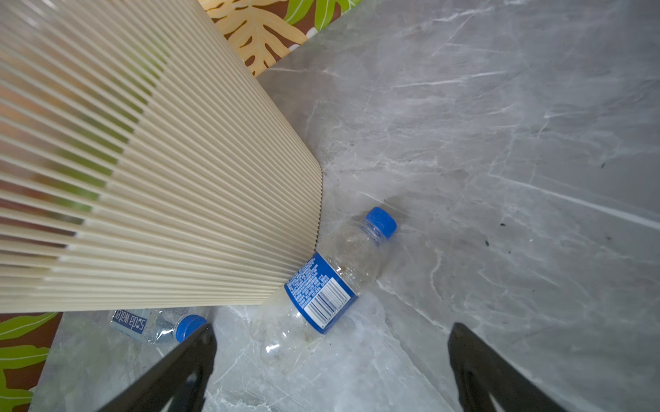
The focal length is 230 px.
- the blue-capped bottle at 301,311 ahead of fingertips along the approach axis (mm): 70
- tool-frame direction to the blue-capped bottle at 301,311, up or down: down
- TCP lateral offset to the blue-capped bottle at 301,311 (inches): left 0.8
